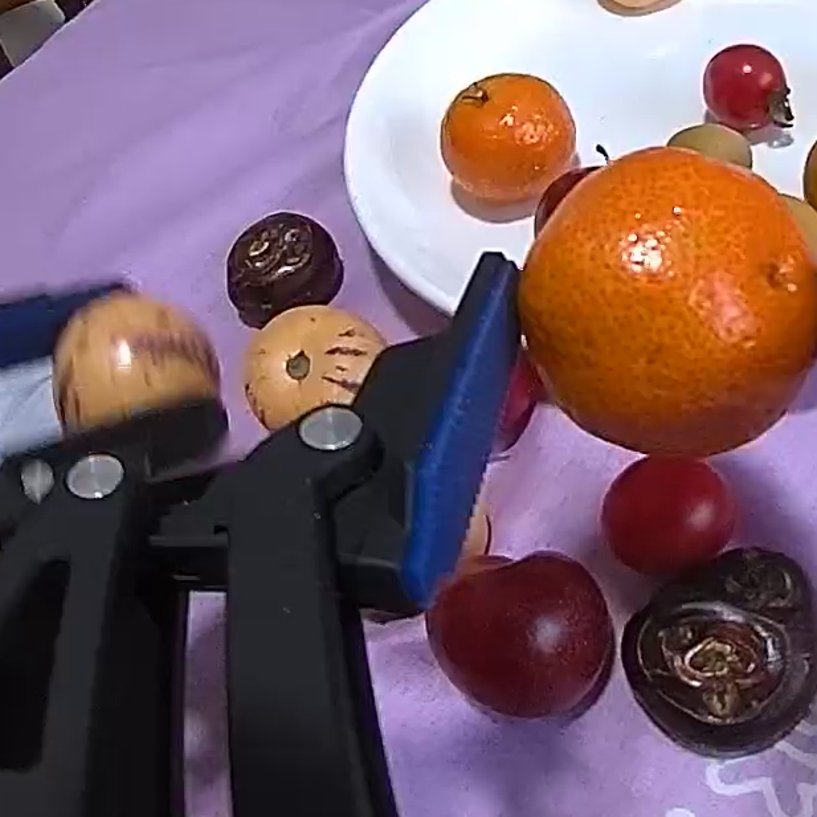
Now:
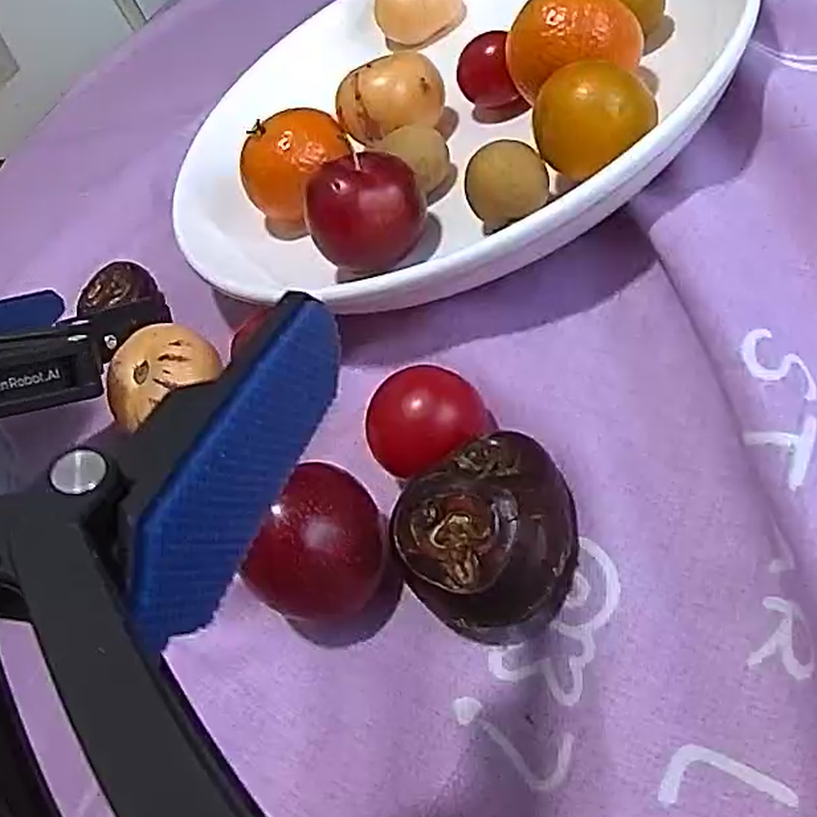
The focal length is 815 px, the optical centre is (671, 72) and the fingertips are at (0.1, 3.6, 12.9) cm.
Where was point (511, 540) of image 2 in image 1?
[781, 680]
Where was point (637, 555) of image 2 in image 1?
out of view
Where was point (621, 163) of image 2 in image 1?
out of view
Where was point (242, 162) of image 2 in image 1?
[448, 122]
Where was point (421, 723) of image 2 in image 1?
out of view
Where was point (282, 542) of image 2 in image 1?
[495, 627]
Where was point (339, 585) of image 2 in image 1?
[557, 687]
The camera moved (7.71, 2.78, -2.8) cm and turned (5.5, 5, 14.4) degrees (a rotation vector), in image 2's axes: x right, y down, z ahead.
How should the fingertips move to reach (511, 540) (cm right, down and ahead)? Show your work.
Same point in image 1: (781, 680)
Lens distortion: too large to triangulate
Estimated depth: about 15.4 cm
Right of the camera: about -3.5 cm
Down from the camera: about 10.2 cm
From the fingertips = (right, down, depth) - fingertips = (-3.5, 10.2, 15.4) - (0.1, 3.6, 12.9) = (-3.6, 6.6, 2.5) cm
Between the fingers? no
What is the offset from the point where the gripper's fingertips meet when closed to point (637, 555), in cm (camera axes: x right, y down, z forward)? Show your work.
Same point in image 1: out of view, so can't triangulate
Estimated depth: about 15.9 cm
Right of the camera: about -0.8 cm
Down from the camera: about 10.8 cm
From the fingertips = (right, down, depth) - fingertips = (-0.8, 10.8, 15.9) - (0.1, 3.6, 12.9) = (-0.9, 7.2, 3.0) cm
Between the fingers? no
